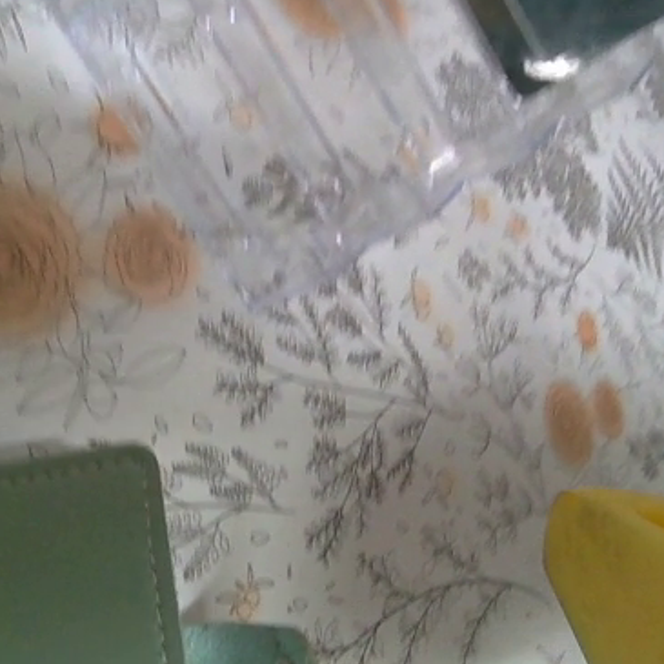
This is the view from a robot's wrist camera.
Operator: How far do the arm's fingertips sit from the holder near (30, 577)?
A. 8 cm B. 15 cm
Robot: A
